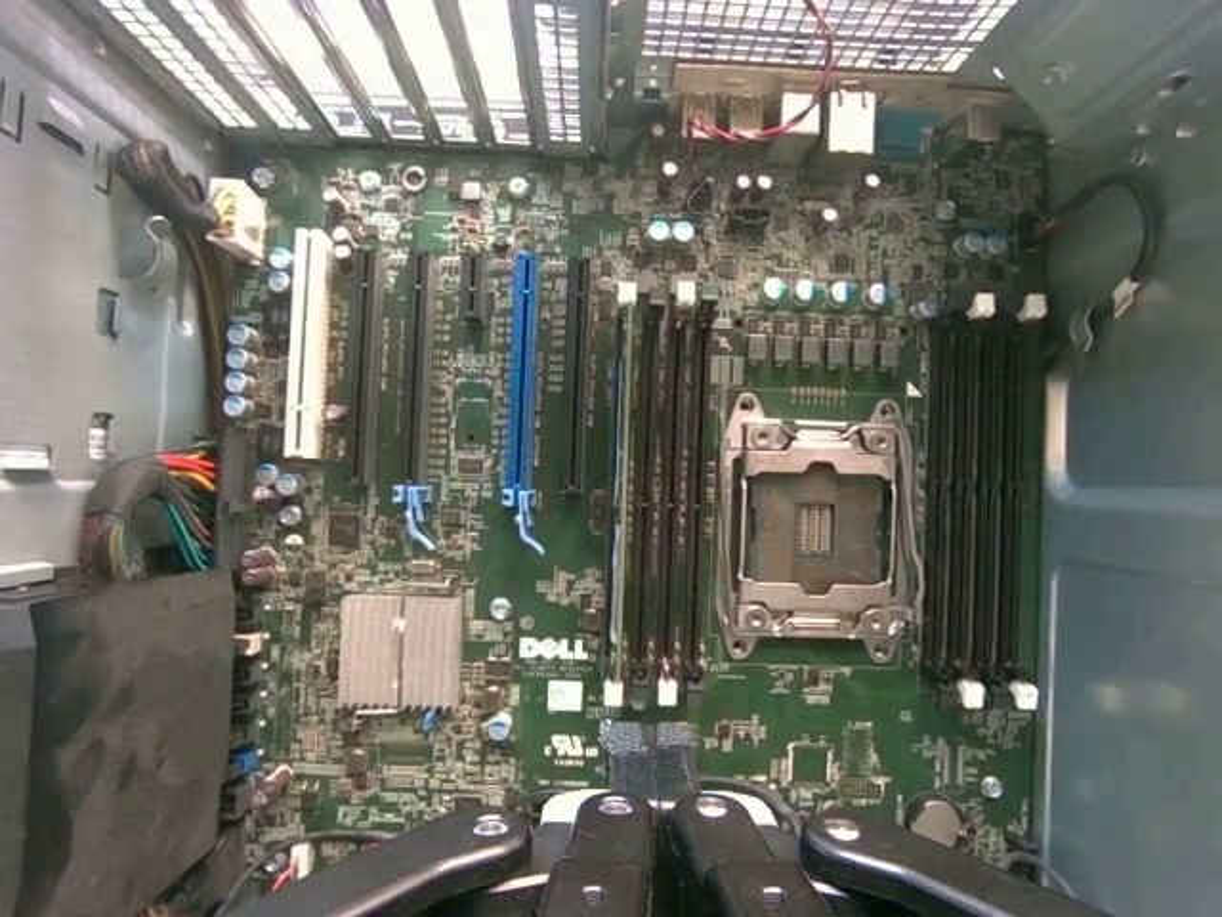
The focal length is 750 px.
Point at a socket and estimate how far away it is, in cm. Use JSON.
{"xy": [810, 516], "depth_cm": 29.6}
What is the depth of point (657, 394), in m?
0.296
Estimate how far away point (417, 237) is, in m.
0.298
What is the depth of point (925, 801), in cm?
29.4
